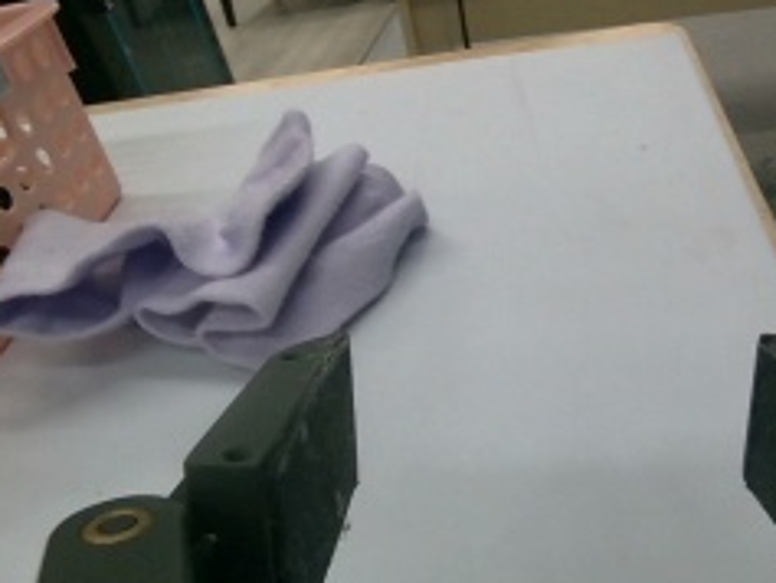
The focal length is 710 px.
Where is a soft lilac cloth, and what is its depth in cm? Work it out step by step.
Position in the image: (243, 276)
Edges: (27, 336), (401, 187)
Size in the image = √((401 − 27)² + (336 − 187)²) = 403 px
Actual size ≈ 12.5 cm
Distance = focal length × actual size ÷ size in the image = 710 × 12.5 ÷ 403 = 22.0 cm
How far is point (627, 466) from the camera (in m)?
0.170
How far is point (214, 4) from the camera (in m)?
3.257
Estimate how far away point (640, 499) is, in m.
0.163
